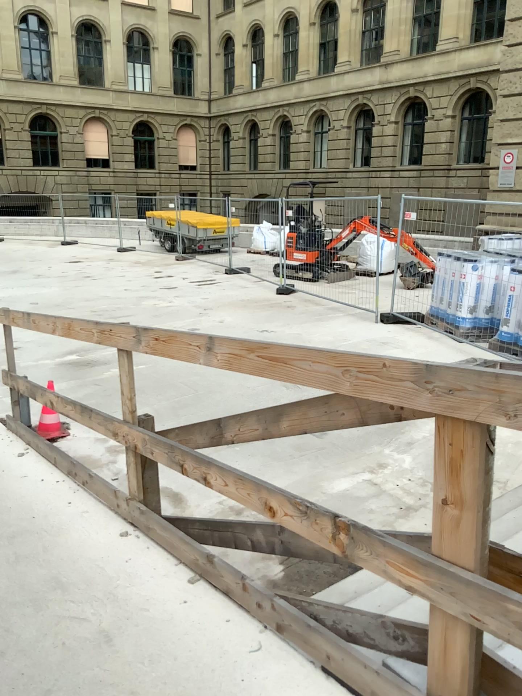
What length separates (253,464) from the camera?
4.77 m

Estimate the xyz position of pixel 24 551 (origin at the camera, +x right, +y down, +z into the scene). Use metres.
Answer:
(-1.18, 1.02, 2.86)

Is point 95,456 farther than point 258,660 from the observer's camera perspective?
Yes

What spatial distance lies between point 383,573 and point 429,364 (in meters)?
0.64

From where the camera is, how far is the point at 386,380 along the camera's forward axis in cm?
150

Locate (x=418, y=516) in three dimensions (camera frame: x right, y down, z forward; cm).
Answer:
(110, 119, 402)

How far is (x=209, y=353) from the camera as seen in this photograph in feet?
7.02

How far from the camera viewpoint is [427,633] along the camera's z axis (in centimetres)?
177

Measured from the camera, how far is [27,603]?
7.93ft

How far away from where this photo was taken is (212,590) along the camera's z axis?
7.91 ft

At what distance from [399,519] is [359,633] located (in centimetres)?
207

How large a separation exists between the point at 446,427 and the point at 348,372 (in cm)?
32

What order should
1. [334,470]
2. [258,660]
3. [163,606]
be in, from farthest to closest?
[334,470] > [163,606] > [258,660]

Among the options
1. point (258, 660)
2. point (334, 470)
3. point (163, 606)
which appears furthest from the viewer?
point (334, 470)

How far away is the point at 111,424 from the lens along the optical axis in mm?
3000

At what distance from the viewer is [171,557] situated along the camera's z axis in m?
2.67

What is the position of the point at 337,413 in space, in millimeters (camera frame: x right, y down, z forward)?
(248, 223, 1903)

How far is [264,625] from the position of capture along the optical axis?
2.15 m

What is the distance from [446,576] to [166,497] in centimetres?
305

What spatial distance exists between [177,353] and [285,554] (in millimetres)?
1806

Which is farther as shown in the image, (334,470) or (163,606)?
(334,470)

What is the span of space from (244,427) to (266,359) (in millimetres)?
545
